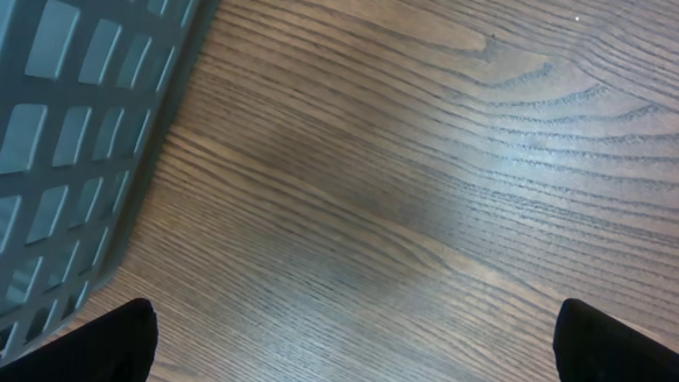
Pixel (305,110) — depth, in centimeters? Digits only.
24.0

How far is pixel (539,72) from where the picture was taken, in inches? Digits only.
8.5

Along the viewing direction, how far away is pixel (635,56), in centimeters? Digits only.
20.6

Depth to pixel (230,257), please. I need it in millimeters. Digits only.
262

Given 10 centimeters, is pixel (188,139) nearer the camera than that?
No

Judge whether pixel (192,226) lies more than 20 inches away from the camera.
No

